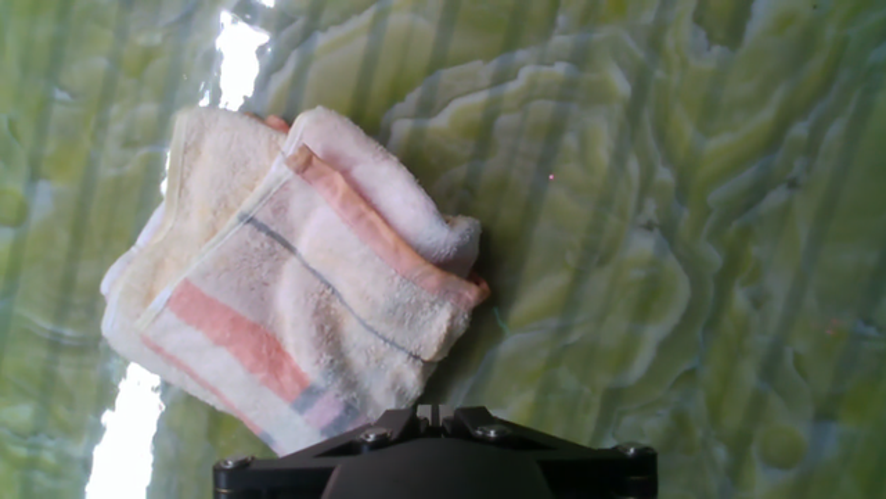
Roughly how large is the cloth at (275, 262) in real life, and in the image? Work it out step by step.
Real size ≈ 17.7 cm
Opposite edges: (168, 194), (434, 363)
Size in pixels = √((434 - 168)² + (363 - 194)²) = 315 px
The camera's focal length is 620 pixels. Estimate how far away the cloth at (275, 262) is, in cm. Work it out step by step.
Distance = focal length × real size / size in pixels = 620 × 17.7 / 315 = 34.8 cm
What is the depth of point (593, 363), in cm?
38.3
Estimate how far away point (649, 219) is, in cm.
37.0
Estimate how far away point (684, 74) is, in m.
0.360
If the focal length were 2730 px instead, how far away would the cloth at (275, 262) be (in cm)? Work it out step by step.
Distance = focal length × real size / size in pixels = 2730 × 17.7 / 315 = 153.4 cm
